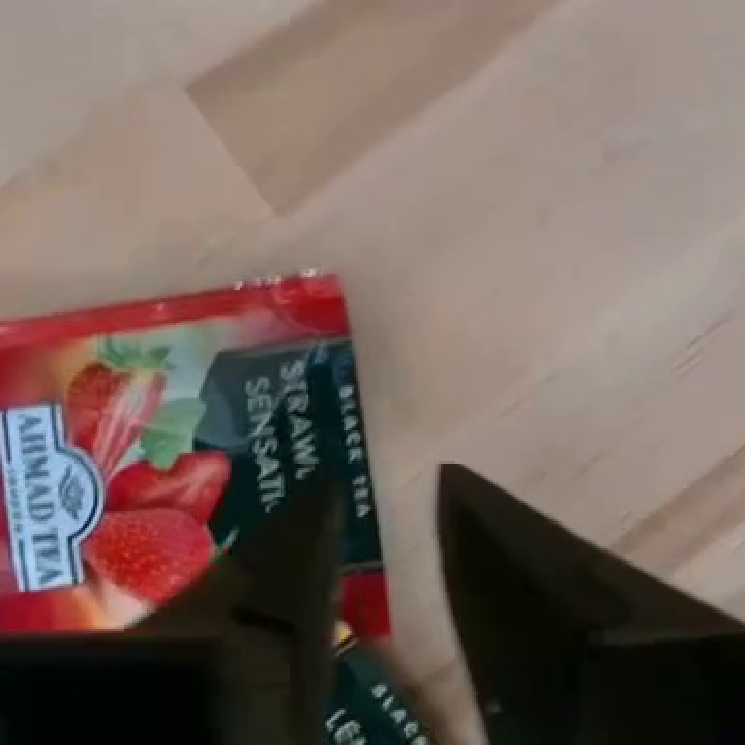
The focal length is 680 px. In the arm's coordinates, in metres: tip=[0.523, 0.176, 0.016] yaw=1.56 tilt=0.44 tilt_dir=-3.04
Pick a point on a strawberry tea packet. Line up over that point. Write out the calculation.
Strawberry tea packet: at (158, 487)
Where the gripper would land: (393, 482)
Gap right in the picture ≈ -0.043 m
Gap up in the picture ≈ -0.001 m
Picture right, in the arm's axes = (cos(yaw), sin(yaw)) = (cos(1.56), sin(1.56)) = (0.011, 1.000)
Picture up, in the arm's axes = (-sin(yaw), cos(yaw)) = (-1.000, 0.011)
Move = gap right × picture right + gap up × picture up = -0.043 × (0.011, 1.000) + (-0.001) × (-1.000, 0.011) = (0.001, -0.043) m
Goal = tip + move = (0.523, 0.176) + (0.001, -0.043) = (0.524, 0.133) m
Distance to move = √(0.001² + (-0.043)²) = 0.043 m
Lined up before moving (within 0.02 m)? 0.043 ≥ 0.02, so no
